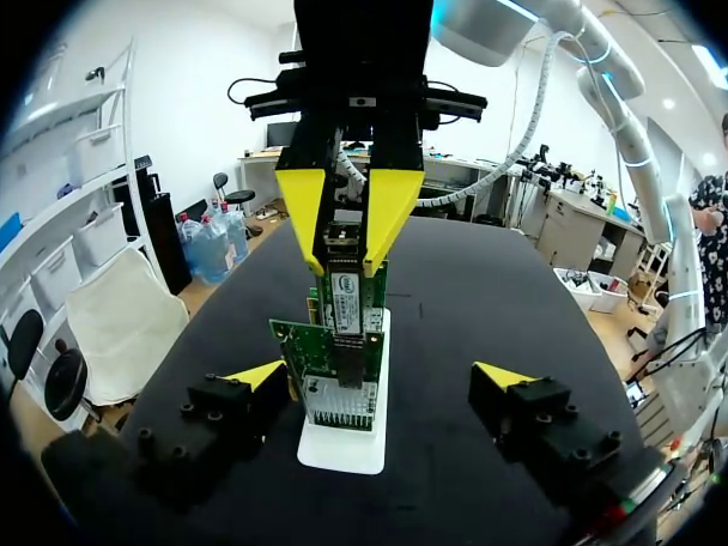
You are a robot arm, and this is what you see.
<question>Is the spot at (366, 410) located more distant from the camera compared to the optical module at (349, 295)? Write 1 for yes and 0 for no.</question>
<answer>1</answer>
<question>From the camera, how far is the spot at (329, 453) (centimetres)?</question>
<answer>Around 18.8 cm.</answer>
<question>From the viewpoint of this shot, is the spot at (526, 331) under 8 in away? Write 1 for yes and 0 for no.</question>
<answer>0</answer>
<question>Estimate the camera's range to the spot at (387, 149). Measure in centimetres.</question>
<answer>It's roughly 9.7 cm from the lens.</answer>
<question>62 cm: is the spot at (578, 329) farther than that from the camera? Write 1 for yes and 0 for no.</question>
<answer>0</answer>
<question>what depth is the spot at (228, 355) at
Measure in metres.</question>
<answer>Estimated at 0.281 m.</answer>
